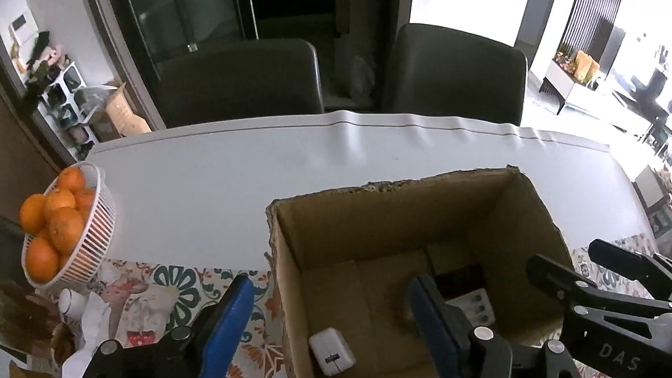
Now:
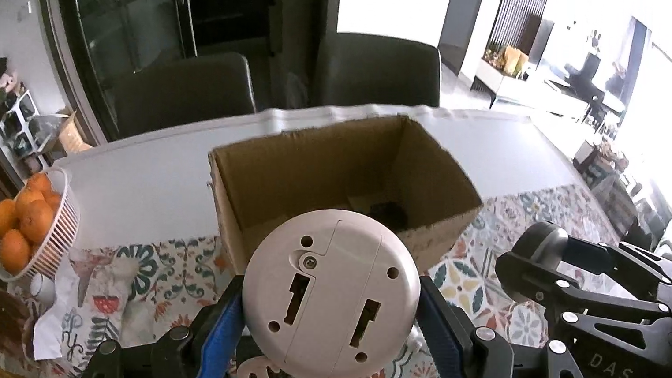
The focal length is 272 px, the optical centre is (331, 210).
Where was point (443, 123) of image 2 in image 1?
[529, 147]
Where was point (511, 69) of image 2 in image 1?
[582, 77]
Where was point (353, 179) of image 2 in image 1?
[439, 229]
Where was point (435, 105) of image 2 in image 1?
[518, 119]
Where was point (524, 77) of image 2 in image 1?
[594, 86]
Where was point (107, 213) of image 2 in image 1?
[145, 220]
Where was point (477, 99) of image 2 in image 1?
[546, 102]
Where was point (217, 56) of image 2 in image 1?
[279, 41]
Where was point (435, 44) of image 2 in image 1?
[513, 43]
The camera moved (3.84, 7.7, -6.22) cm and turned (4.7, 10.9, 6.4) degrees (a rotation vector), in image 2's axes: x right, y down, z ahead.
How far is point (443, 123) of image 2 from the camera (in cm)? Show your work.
Same point in image 1: (529, 147)
Lens distortion: too large to triangulate
Estimated depth ≈ 58.5 cm
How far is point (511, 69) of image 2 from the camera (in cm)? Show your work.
Same point in image 1: (582, 77)
Lens distortion: too large to triangulate
Estimated depth ≈ 189.5 cm
